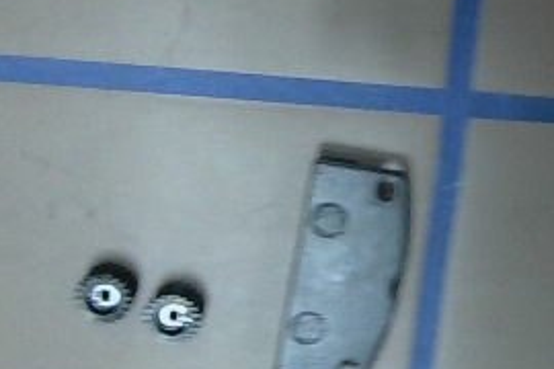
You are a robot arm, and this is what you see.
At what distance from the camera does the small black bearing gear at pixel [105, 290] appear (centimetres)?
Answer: Close to 36.5 cm.
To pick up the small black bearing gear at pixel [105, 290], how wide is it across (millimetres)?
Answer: I'd say 22 mm.
